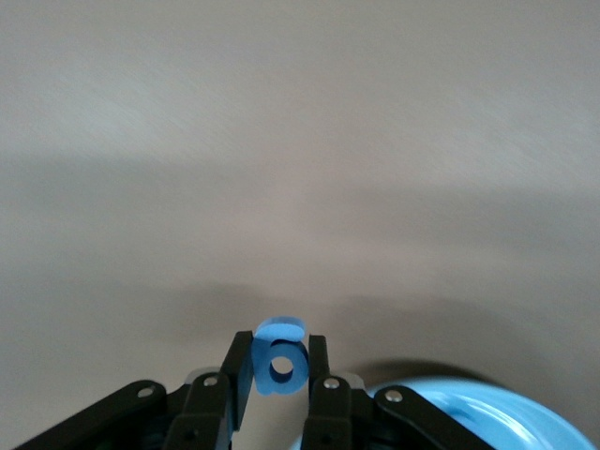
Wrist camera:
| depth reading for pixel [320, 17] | 18.7 cm |
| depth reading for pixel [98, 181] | 20.8 cm |
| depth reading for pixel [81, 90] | 20.0 cm |
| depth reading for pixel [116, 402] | 10.6 cm |
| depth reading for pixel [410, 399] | 10.7 cm |
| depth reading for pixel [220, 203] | 20.7 cm |
